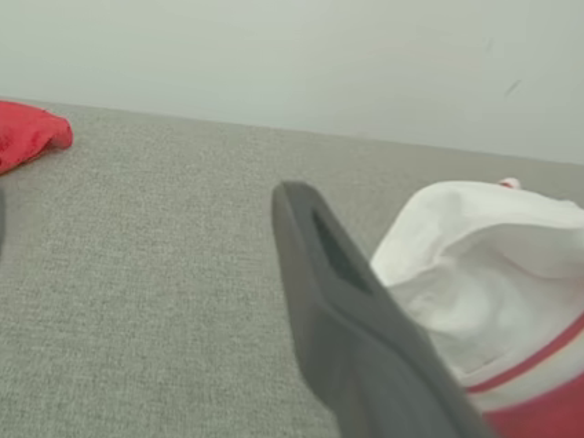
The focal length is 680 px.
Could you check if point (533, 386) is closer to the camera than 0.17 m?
no
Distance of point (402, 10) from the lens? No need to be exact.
0.61 m
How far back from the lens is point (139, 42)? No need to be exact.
0.59 m
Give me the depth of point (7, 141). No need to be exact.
0.34 m
